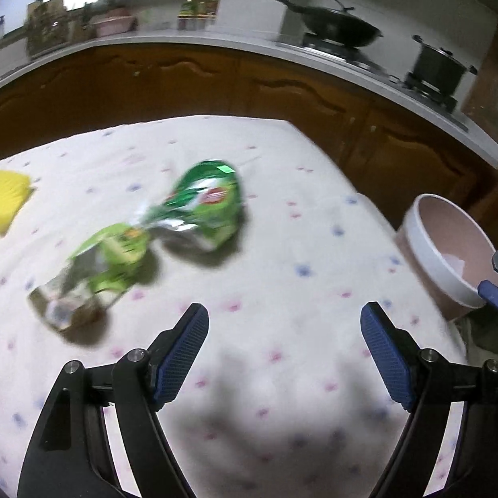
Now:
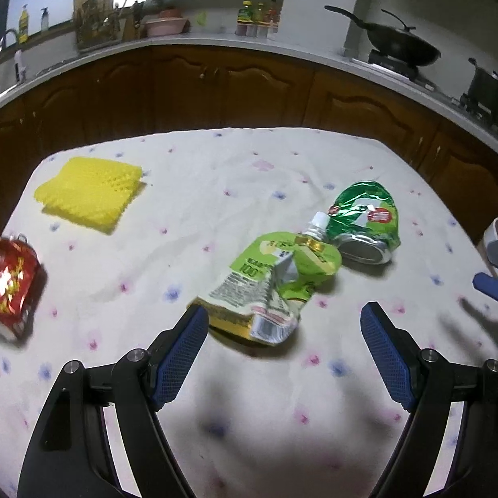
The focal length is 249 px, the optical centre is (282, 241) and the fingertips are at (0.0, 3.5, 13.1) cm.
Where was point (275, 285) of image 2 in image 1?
[84, 275]
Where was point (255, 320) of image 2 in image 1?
[49, 306]
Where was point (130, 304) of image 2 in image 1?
[5, 295]
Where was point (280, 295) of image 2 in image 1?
[93, 285]
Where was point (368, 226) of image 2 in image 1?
[193, 209]
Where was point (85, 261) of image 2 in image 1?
out of view
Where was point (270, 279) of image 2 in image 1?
[72, 268]
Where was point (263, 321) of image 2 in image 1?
[55, 307]
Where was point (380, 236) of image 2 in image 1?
[198, 219]
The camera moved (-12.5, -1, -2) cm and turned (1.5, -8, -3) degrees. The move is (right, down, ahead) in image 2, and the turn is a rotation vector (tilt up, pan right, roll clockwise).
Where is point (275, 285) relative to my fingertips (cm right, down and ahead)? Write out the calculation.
Match in image 1: (84, 275)
Lens distortion: too large to triangulate
Estimated depth: about 18.4 cm
Right of the camera = (x - centre x) * depth / focal length = (275 - 282) * 18.4 / 249 = -0.5 cm
Down from the camera = (y - centre y) * depth / focal length = (285 - 241) * 18.4 / 249 = 3.3 cm
From the fingertips = (right, down, depth) - fingertips = (-0.5, 3.3, 18.4) - (0.0, 3.5, 13.1) = (-0.5, -0.2, 5.3) cm
If I closed now, would that point be between the fingertips? no
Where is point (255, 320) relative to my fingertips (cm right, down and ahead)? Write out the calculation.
Match in image 1: (49, 306)
Lens distortion: too large to triangulate
Estimated depth: about 14.7 cm
Right of the camera: about -1.7 cm
Down from the camera: about 4.9 cm
From the fingertips = (right, down, depth) - fingertips = (-1.7, 4.9, 14.7) - (0.0, 3.5, 13.1) = (-1.7, 1.4, 1.6) cm
If I closed now, would that point be between the fingertips? maybe
